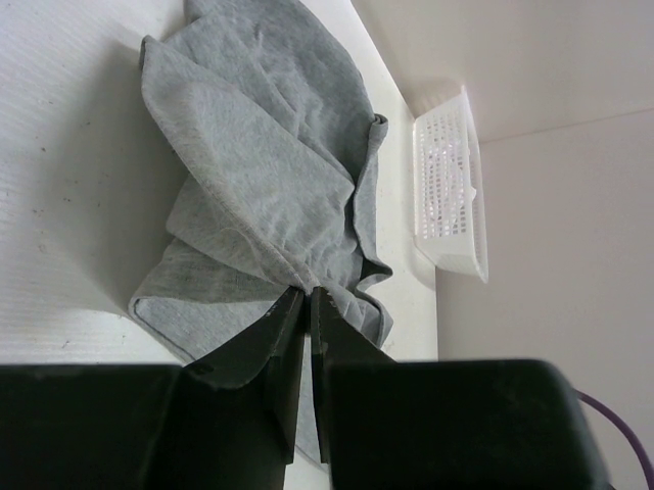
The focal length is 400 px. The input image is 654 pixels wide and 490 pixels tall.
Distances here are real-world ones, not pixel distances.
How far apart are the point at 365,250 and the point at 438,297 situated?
51.9 cm

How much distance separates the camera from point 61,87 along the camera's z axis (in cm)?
19.2

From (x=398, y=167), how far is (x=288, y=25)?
0.399 metres

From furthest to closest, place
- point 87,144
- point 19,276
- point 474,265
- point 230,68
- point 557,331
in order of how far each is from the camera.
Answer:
point 557,331, point 474,265, point 230,68, point 87,144, point 19,276

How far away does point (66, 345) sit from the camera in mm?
184

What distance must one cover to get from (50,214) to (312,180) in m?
0.221

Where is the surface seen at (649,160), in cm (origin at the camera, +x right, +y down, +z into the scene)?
(64.5, -17.6, 77.0)

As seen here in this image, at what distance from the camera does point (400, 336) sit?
60.9 cm

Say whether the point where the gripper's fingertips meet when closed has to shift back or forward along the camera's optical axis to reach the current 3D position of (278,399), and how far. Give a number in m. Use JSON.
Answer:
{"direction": "back", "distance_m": 0.063}

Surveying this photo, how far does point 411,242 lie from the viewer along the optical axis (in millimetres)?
715

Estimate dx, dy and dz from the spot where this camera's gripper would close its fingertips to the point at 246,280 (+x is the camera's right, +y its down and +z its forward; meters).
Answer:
(-0.033, -0.001, 0.056)

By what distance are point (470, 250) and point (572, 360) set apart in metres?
0.323

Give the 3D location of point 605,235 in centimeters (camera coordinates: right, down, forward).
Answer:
(56.3, -3.0, 77.6)

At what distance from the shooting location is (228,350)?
0.283 ft

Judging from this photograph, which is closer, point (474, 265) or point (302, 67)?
point (302, 67)

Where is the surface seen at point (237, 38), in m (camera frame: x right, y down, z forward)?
(-0.057, -0.149, 0.278)

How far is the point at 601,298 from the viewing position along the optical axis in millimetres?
752

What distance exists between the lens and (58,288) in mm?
183

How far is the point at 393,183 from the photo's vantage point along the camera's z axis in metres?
0.650

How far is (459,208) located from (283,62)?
0.463 m

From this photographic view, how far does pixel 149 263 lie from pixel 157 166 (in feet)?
0.193

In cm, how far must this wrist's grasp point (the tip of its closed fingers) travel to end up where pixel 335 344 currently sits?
6.2

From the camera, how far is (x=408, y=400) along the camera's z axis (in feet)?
0.104

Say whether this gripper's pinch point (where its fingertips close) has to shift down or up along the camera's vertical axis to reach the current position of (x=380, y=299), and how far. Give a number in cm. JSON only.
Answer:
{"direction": "down", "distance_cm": 5.1}

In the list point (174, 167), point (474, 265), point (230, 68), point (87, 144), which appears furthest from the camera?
point (474, 265)

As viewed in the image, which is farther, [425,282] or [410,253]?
[425,282]
